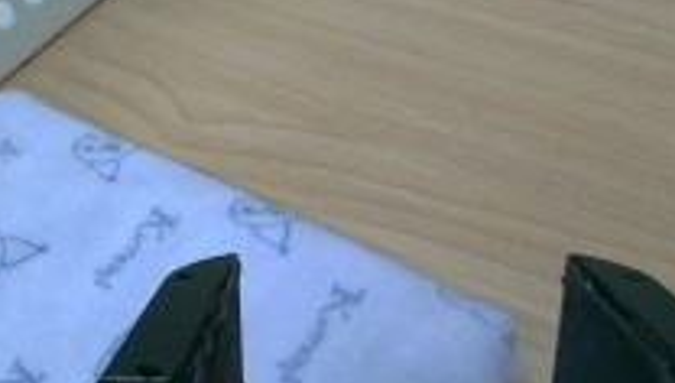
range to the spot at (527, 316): 17.4cm
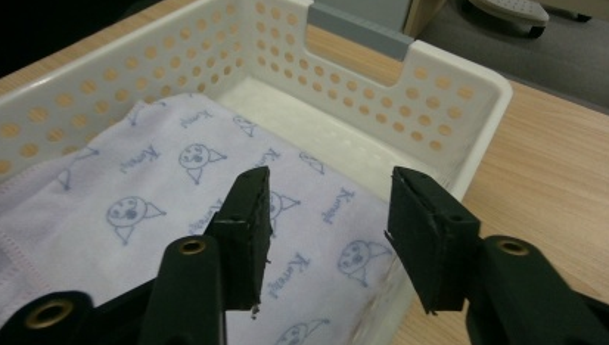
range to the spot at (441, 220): 6.9cm
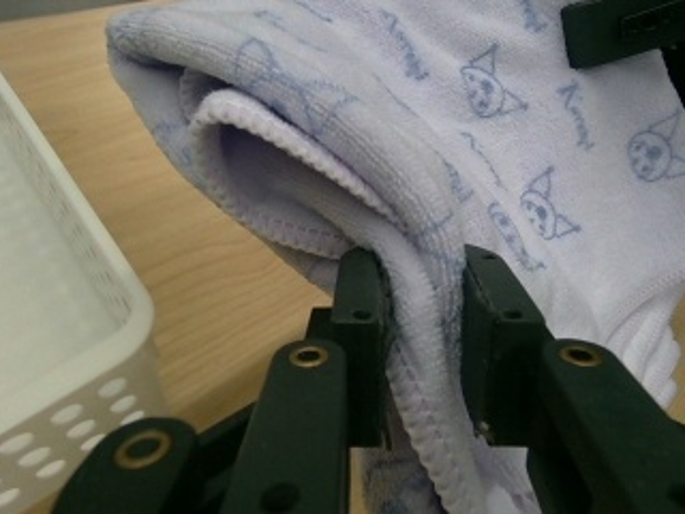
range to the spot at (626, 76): 18.2cm
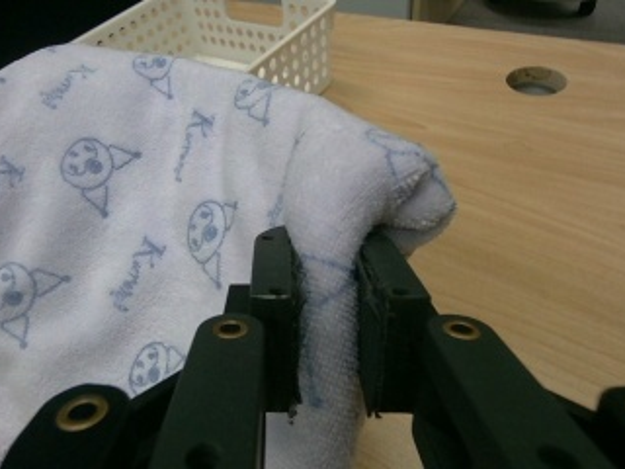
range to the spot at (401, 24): 50.4cm
